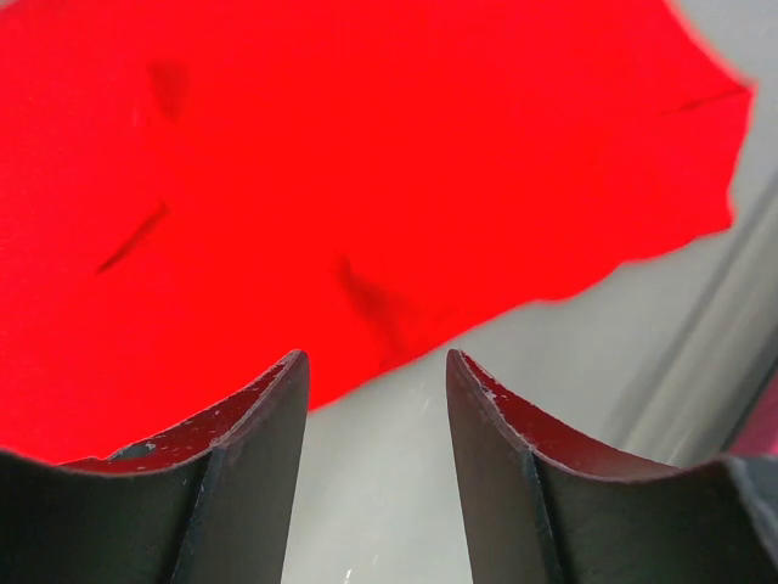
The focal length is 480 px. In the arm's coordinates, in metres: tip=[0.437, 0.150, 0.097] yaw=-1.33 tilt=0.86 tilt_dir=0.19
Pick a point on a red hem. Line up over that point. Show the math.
Red hem: at (484, 314)
Going straight down, the gripper lands at: (369, 336)
Gap right in the picture ≈ 0.054 m
Gap up in the picture ≈ 0.010 m
Picture right, in the arm's axes = (cos(yaw), sin(yaw)) = (cos(-1.33), sin(-1.33)) = (0.238, -0.971)
Picture up, in the arm's axes = (-sin(yaw), cos(yaw)) = (0.971, 0.238)
Move = gap right · picture right + gap up · picture up = 0.054 · (0.238, -0.971) + 0.010 · (0.971, 0.238) = (0.023, -0.050) m
New position = tip + move = (0.437, 0.150) + (0.023, -0.050) = (0.460, 0.100) m
Distance to move = √(0.023² + (-0.050)²) = 0.055 m
Already lined up (within 0.02 m)? 0.055 ≥ 0.02, so no
